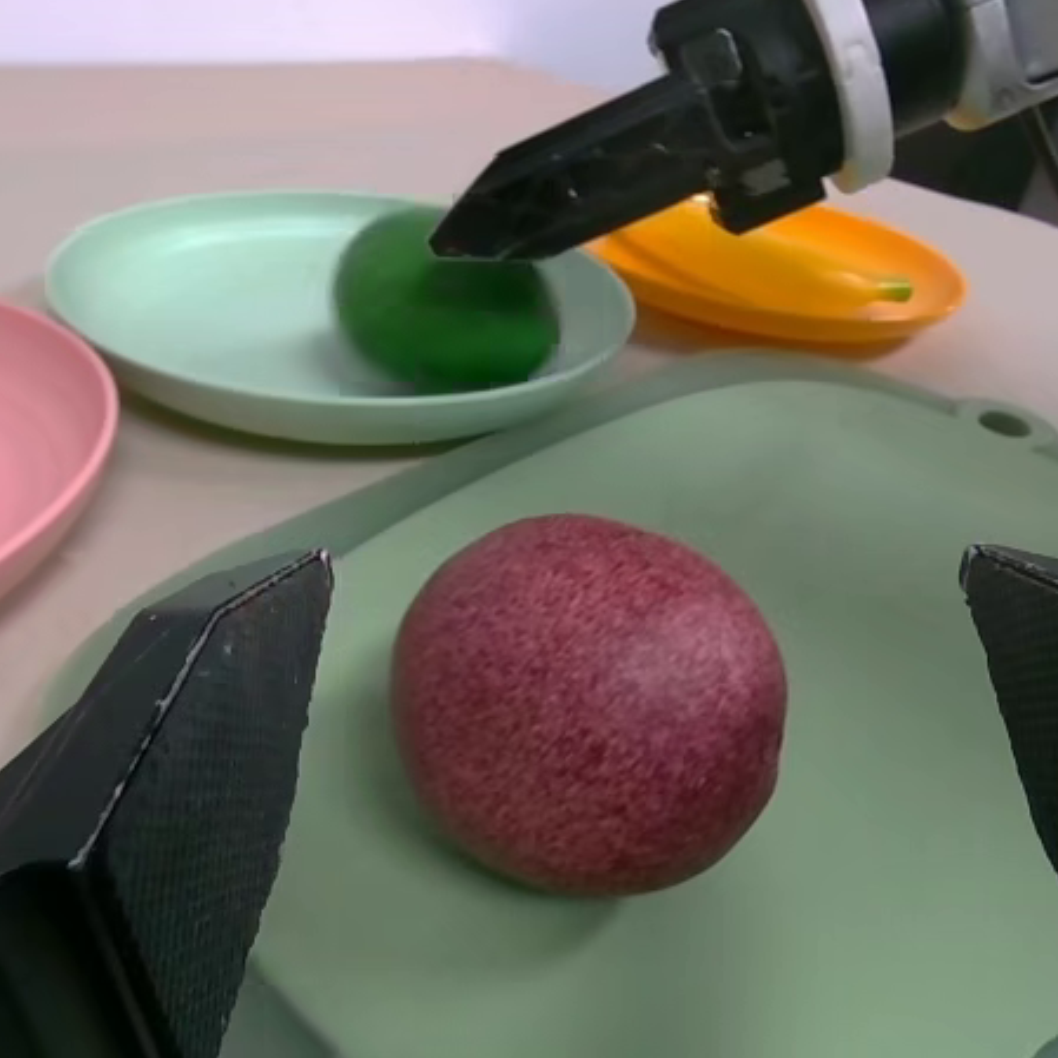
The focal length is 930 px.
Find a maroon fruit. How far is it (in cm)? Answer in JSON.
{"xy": [590, 677], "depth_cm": 12.3}
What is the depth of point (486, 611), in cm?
13.0
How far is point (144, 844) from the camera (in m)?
0.061
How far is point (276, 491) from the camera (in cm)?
24.2
